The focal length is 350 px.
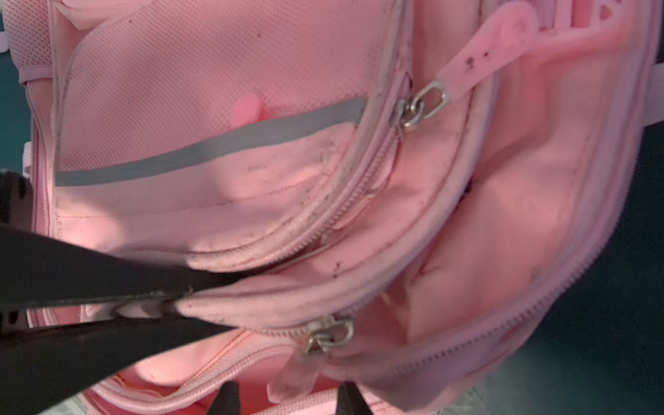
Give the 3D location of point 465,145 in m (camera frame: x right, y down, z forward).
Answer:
(0.037, -0.017, 0.109)

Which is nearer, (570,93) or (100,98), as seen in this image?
(570,93)

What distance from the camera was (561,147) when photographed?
0.396 feet

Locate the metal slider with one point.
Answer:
[329,336]

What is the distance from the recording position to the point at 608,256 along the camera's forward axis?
0.172 metres

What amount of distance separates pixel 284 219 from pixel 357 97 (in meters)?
0.046

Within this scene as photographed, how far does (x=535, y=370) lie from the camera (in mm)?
175

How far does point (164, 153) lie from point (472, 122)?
4.70 inches

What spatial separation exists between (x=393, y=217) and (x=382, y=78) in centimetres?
4.2

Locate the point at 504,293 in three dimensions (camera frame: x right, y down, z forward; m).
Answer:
(0.052, 0.025, 0.118)

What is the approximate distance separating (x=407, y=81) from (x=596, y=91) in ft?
0.192

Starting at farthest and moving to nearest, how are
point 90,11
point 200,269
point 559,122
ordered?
point 90,11, point 559,122, point 200,269

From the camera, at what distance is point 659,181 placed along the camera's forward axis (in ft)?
0.554

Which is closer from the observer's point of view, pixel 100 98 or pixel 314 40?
pixel 314 40

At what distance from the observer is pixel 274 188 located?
0.120 meters

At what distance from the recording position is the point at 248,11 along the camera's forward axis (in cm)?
14.5

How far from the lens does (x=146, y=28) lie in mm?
169

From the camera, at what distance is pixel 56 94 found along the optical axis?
8.52 inches
